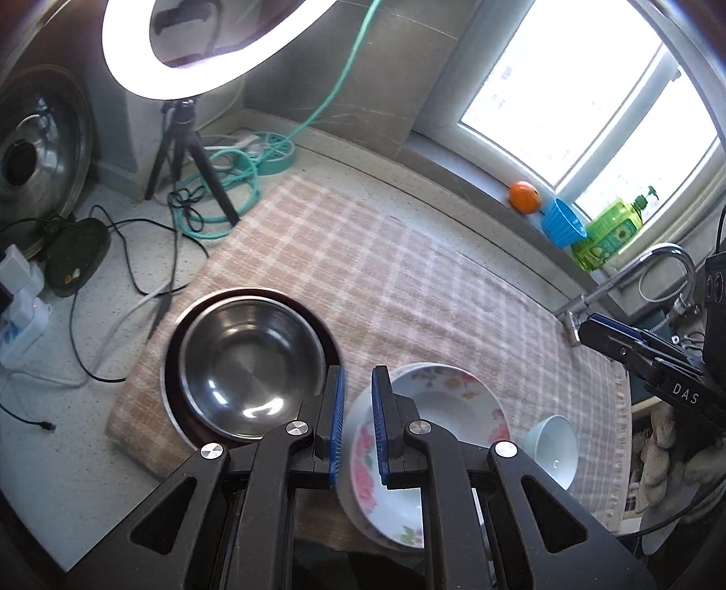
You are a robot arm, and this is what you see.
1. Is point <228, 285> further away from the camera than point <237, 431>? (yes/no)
Yes
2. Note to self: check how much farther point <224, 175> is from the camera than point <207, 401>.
23 centimeters
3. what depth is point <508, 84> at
39 centimeters
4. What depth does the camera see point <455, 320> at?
36 centimeters
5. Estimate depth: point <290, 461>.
7 centimeters
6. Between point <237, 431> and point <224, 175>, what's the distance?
41 centimeters
